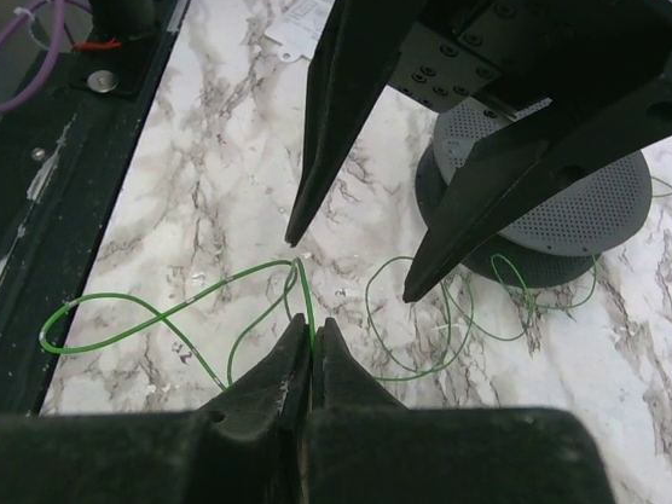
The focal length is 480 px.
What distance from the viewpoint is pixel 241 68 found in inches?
20.68

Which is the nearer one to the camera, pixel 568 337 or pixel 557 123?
pixel 557 123

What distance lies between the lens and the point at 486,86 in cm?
18.7

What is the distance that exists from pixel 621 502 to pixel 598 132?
343mm

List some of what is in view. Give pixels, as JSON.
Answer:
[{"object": "spool", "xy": [552, 204]}, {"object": "wire", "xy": [166, 312]}]

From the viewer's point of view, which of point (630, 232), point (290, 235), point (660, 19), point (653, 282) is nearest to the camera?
point (660, 19)

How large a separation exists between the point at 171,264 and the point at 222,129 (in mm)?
156

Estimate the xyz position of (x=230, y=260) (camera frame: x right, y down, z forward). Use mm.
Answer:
(-92, 8, 412)

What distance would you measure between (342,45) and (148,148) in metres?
0.375

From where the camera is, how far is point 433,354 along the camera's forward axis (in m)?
0.390

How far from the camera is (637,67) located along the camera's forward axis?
12.4 cm

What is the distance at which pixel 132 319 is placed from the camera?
0.377 m

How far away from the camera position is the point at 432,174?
47.8cm

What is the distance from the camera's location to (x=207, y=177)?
0.451 meters

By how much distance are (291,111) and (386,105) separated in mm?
104

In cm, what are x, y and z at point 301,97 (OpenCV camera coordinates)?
(-3.7, -16.6, 51.4)

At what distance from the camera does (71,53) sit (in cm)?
50.1

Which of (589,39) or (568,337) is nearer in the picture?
(589,39)
